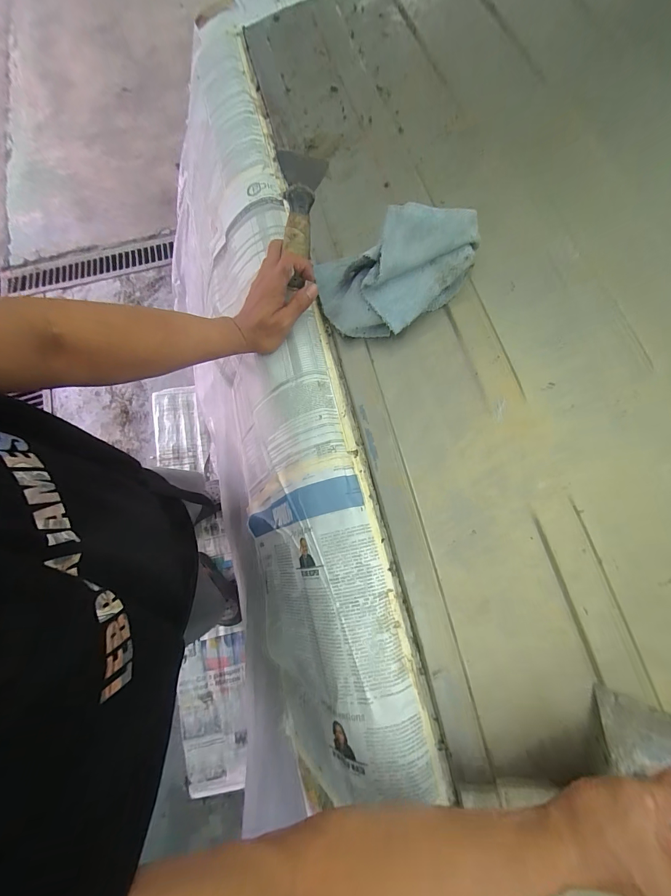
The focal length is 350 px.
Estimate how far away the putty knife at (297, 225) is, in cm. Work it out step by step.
Opposite edges: (289, 150), (300, 289)
Actual size across the line of sight ≈ 16.9 cm
Size in pixels = √((300 - 289)² + (289 - 150)²) = 139 px
Depth = focal length × actual size / size in pixels = 350 × 16.9 / 139 = 42.6 cm
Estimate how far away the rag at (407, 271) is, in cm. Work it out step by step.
Opposite edges: (331, 325), (475, 210)
Actual size across the line of sight ≈ 22.7 cm
Size in pixels = √((475 - 331)² + (325 - 210)²) = 184 px
Depth = focal length × actual size / size in pixels = 350 × 22.7 / 184 = 43.2 cm
